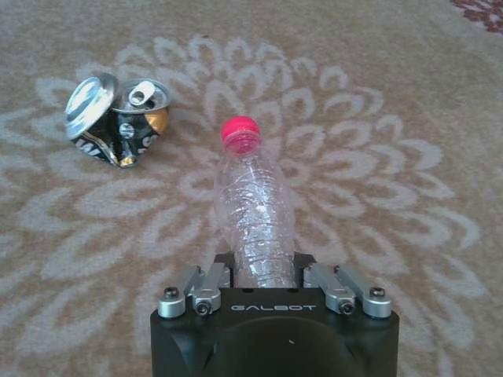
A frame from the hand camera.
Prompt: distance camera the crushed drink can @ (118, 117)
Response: About 24.7cm from the camera.

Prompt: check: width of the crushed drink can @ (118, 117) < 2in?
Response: No

